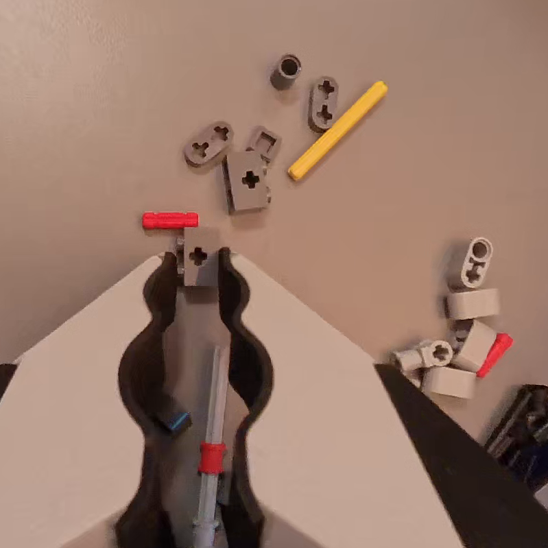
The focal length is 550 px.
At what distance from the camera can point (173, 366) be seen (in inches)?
6.00

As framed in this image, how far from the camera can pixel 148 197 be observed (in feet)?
0.51

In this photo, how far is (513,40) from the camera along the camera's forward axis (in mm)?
193

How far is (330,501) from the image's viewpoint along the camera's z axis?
0.07 m

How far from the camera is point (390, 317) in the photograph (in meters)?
0.17

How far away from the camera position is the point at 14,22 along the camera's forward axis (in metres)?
0.15
